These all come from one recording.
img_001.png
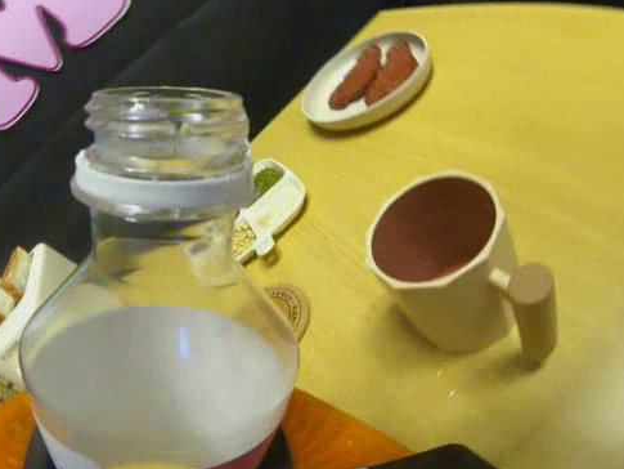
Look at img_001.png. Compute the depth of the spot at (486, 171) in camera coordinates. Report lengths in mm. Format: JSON {"estimate_mm": 383}
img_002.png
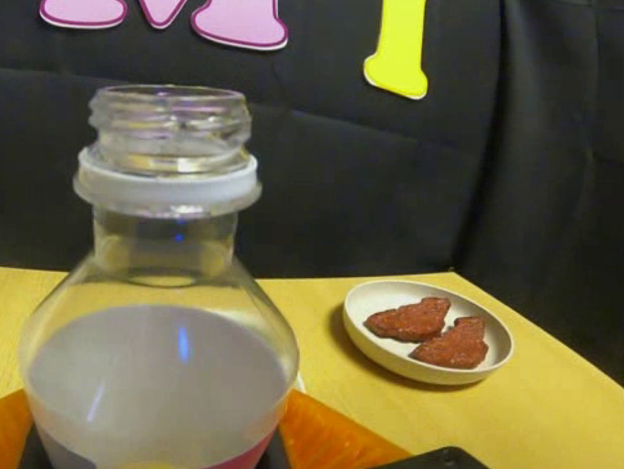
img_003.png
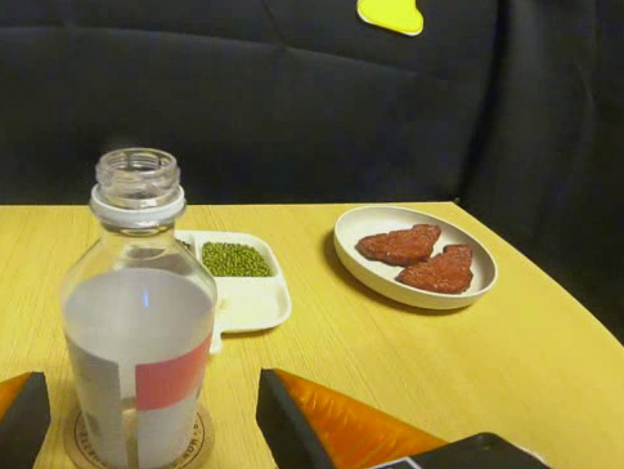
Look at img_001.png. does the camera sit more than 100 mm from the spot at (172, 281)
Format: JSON {"estimate": false}
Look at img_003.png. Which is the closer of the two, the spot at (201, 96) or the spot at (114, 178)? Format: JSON {"estimate": "spot at (114, 178)"}
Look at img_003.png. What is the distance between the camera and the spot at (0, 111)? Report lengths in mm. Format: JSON {"estimate_mm": 427}
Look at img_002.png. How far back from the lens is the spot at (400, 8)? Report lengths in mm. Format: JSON {"estimate_mm": 674}
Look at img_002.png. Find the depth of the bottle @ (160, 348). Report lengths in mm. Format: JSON {"estimate_mm": 75}
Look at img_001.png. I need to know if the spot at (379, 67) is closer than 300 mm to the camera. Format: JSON {"estimate": false}
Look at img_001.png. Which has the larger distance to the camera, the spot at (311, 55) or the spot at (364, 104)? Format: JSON {"estimate": "spot at (311, 55)"}
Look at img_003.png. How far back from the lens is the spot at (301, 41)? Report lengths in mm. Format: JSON {"estimate_mm": 608}
